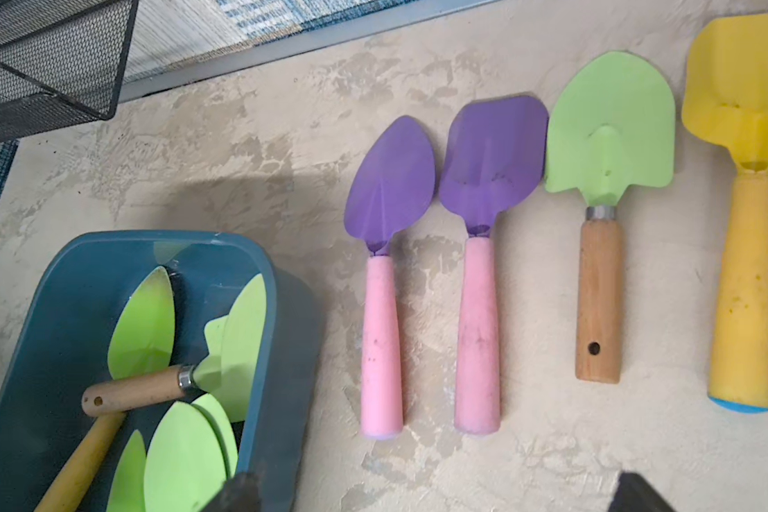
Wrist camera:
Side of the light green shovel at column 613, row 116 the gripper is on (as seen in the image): left
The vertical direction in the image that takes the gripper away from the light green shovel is down.
